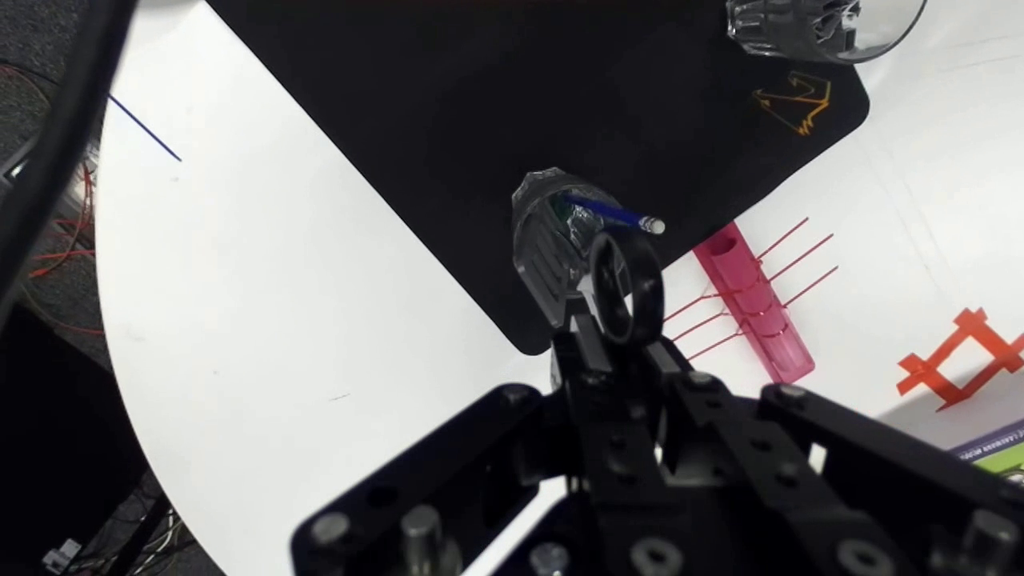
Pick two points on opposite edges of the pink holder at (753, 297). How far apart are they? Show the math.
Physical size: about 4.4 cm
Edge pixels: (734, 319), (776, 294)
Size in the image = sqrt((776 - 734)^2 + (319 - 294)^2) = 49 px
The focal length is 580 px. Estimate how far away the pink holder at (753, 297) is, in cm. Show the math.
Distance from the camera = focal length * physical size / size in the image = 580 * 4.4 / 49 = 52.1 cm
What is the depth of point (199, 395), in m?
0.54
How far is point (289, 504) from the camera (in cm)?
59.7
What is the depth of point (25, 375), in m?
1.13
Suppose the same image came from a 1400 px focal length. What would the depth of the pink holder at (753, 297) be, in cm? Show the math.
Distance from the camera = focal length * physical size / size in the image = 1400 * 4.4 / 49 = 125.7 cm
